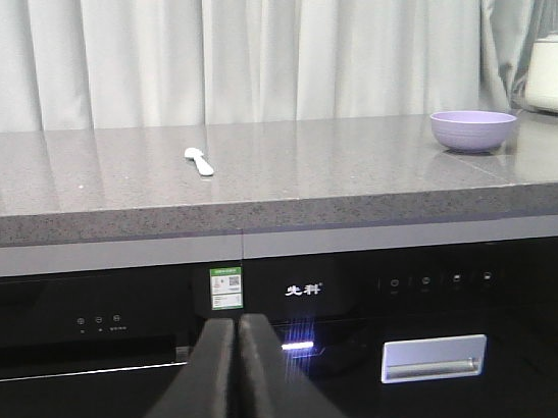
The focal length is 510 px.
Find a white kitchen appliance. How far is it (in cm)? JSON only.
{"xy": [548, 79], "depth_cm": 117.8}
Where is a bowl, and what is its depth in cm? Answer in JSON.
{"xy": [469, 132], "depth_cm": 82.6}
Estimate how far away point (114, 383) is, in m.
0.736
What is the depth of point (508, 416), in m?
0.854
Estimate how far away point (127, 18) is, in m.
1.170
